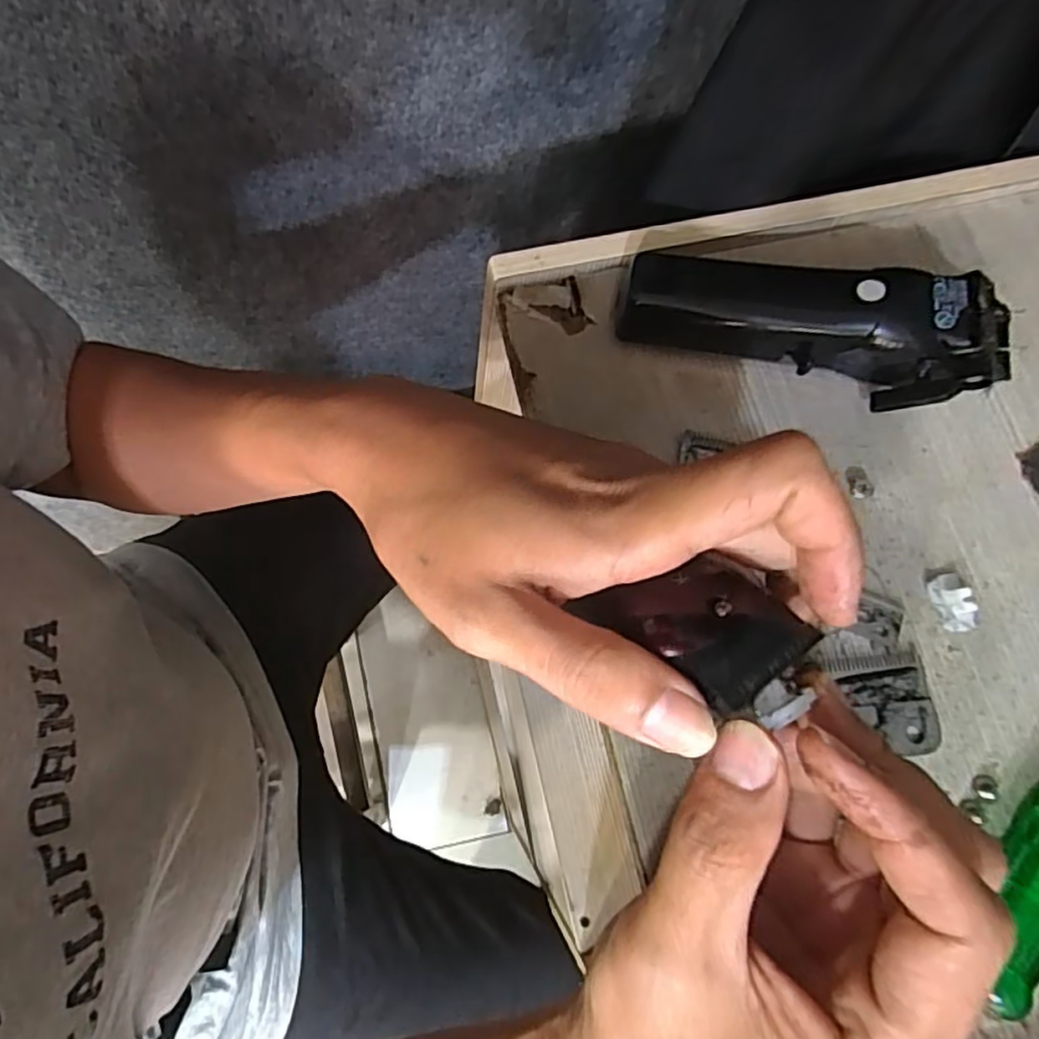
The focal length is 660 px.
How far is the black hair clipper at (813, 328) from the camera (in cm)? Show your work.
Endpoints: (614, 323), (1009, 347)
Actual span ≈ 16.9 cm
Apparent span = √((1009 − 614)² + (347 − 323)²) = 396 px
Depth = focal length × actual span ÷ apparent span = 660 × 16.9 ÷ 396 = 28.2 cm
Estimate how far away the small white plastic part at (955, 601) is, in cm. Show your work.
Endpoints: (938, 571), (969, 631)
Actual span ≈ 2.7 cm
Apparent span = √((969 − 938)² + (631 − 571)²) = 68 px
Depth = focal length × actual span ÷ apparent span = 660 × 2.7 ÷ 68 = 26.2 cm
